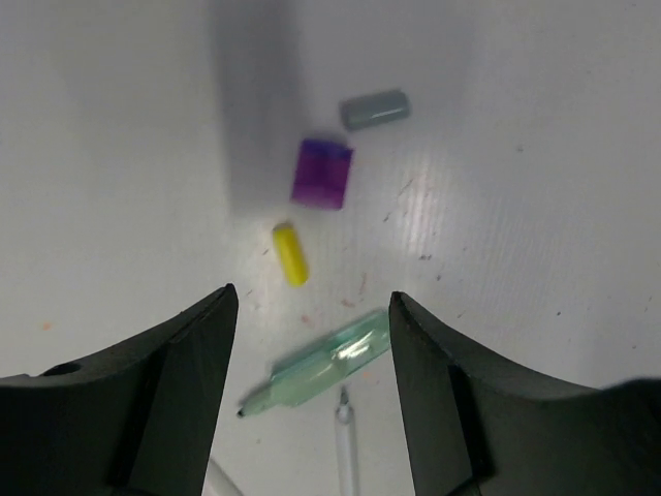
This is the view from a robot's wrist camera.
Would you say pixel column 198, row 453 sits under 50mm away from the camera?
Nope
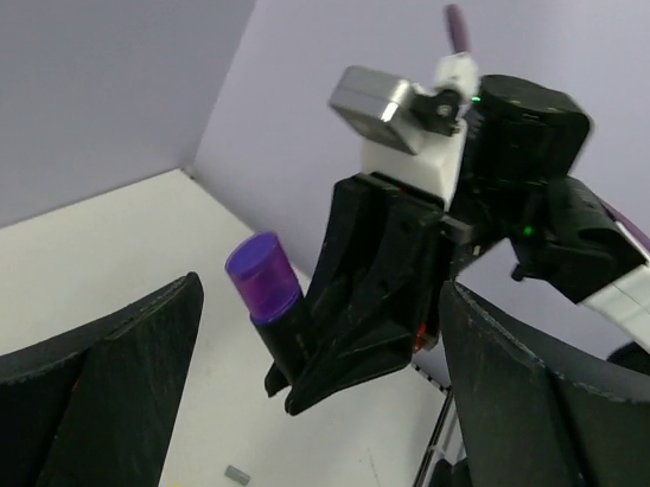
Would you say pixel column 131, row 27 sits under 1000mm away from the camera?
Yep
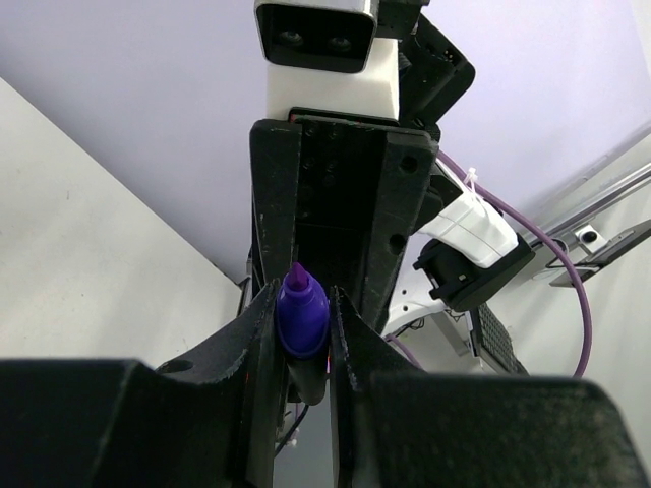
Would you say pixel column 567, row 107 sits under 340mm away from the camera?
Nope
